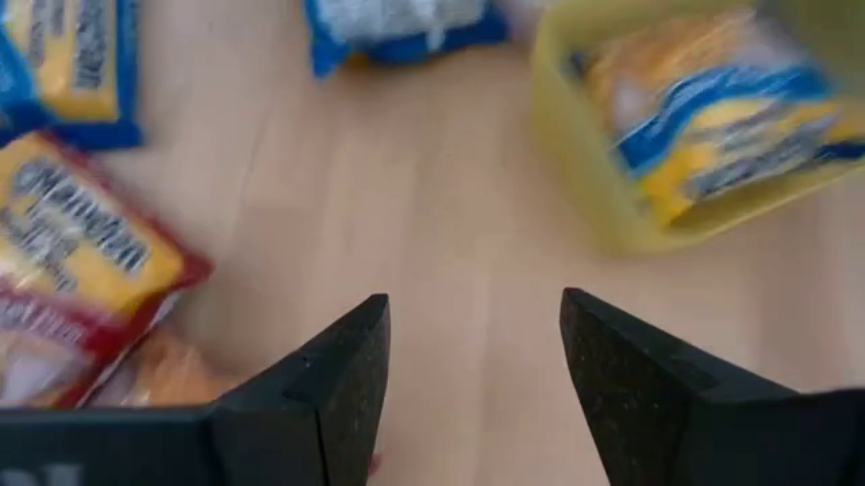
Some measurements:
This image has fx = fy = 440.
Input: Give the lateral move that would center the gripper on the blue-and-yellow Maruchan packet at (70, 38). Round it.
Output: 21 centimetres left
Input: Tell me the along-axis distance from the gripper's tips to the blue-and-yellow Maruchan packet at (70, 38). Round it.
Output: 16 centimetres
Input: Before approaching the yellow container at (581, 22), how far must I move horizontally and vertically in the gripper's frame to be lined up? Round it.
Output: 7 centimetres right, 8 centimetres up
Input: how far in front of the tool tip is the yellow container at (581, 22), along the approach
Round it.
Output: 15 centimetres
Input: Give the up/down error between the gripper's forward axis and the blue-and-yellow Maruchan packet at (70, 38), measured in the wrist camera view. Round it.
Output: 8 centimetres up
